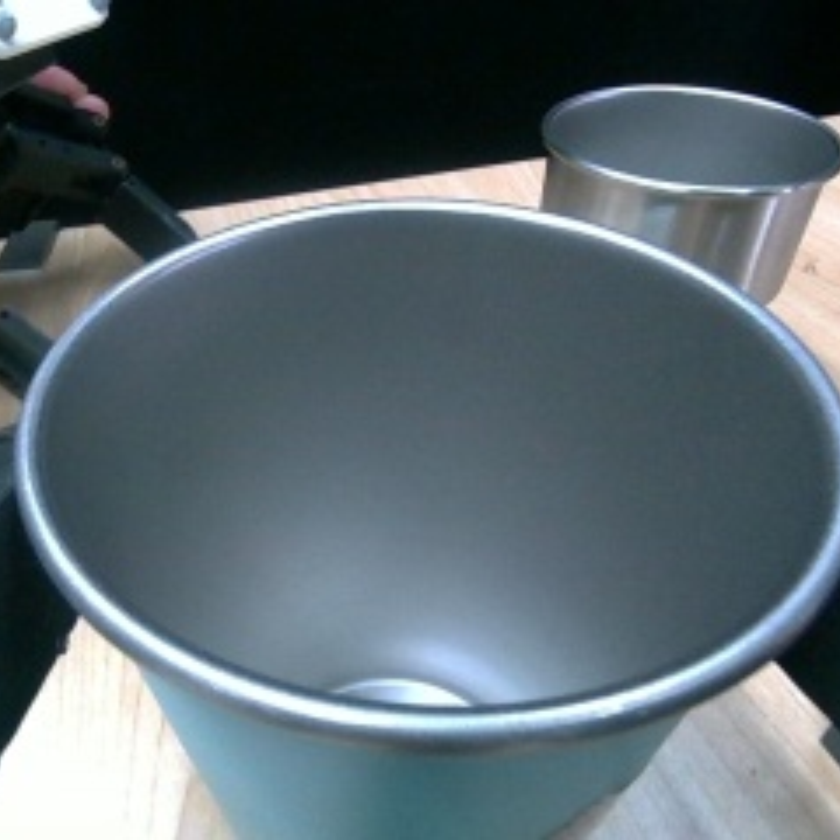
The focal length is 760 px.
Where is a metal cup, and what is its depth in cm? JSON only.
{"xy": [694, 166], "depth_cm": 23.9}
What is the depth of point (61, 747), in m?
0.168
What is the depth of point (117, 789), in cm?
16.1
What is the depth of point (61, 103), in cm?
28.8
